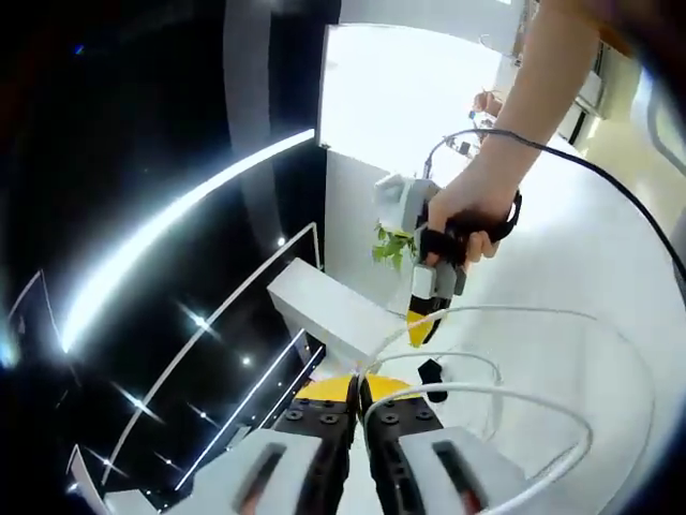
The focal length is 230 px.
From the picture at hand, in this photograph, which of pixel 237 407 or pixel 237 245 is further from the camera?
pixel 237 407

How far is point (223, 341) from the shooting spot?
118.97 inches

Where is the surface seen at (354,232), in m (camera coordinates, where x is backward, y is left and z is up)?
(-3.408, -0.003, 0.603)

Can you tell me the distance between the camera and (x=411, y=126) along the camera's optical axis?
1.912m

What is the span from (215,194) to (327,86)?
178.0cm

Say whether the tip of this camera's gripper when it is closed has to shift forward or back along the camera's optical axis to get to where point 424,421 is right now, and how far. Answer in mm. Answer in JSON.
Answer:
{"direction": "back", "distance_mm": 59}

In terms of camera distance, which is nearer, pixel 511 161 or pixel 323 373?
pixel 511 161

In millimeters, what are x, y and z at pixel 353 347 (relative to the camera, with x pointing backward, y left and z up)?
(-2774, 11, -951)

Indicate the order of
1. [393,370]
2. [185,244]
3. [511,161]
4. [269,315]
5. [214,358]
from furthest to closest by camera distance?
[269,315], [214,358], [185,244], [393,370], [511,161]

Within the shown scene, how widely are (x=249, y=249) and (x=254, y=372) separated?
9.302ft

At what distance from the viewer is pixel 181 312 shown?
211.9cm

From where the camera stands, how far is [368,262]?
3.677 meters

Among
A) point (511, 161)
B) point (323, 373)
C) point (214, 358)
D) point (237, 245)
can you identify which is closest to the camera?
point (511, 161)

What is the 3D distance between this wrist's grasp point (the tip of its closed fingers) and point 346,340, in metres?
2.803

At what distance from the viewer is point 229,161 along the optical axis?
1.862 metres

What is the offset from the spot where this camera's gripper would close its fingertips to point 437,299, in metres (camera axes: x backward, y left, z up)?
(-0.105, -0.092, 0.021)

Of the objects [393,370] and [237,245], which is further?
[237,245]

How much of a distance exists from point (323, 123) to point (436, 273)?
2.891 meters

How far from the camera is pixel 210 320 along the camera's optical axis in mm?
2490

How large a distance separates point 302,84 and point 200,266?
246.6 centimetres

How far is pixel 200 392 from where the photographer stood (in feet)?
9.320

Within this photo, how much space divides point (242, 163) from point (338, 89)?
1399 mm

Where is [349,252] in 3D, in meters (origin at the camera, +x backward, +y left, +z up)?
(-3.787, 0.068, 0.324)

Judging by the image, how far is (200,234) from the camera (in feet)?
6.608

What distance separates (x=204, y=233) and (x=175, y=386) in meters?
2.424

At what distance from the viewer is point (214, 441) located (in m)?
3.408

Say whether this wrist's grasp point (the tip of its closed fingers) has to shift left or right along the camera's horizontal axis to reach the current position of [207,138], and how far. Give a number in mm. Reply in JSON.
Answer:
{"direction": "left", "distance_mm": 1361}
